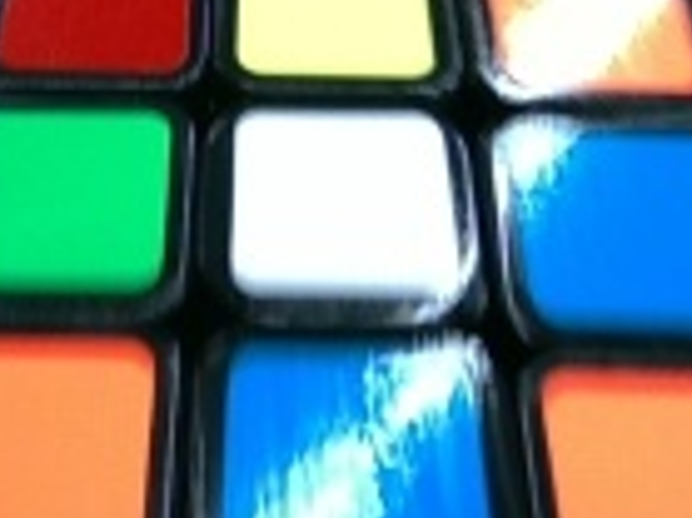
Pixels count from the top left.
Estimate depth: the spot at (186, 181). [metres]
Around 0.082 metres.
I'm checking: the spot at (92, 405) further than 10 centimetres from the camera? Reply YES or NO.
NO.
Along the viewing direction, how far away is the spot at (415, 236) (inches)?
Around 3.2 inches.
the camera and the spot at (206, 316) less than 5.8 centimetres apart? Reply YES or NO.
NO.
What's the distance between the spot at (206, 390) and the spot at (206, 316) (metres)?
Around 0.006 metres.
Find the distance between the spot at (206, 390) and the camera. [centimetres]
Around 7.4 centimetres.
